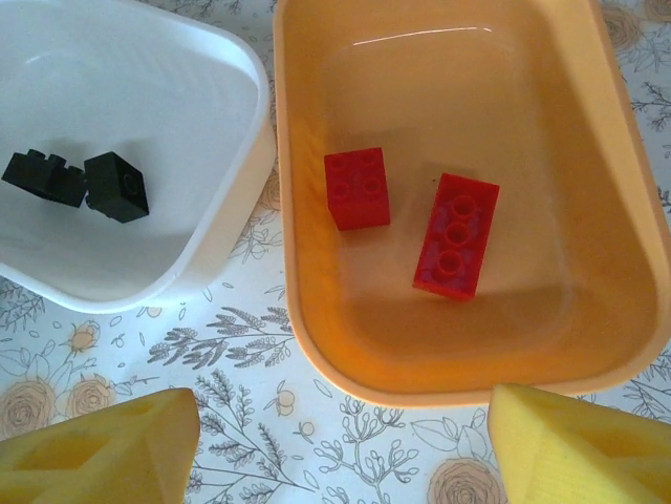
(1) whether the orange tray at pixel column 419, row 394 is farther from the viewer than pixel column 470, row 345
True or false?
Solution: False
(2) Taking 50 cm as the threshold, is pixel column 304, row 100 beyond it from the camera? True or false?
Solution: False
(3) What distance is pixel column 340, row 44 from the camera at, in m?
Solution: The estimated depth of pixel column 340, row 44 from the camera is 0.271 m.
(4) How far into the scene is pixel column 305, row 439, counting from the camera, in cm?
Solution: The distance between the lens and pixel column 305, row 439 is 22.5 cm.
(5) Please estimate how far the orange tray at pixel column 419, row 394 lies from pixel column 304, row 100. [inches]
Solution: The orange tray at pixel column 419, row 394 and pixel column 304, row 100 sit about 7.0 in from each other.
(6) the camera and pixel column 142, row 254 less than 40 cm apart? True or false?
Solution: True
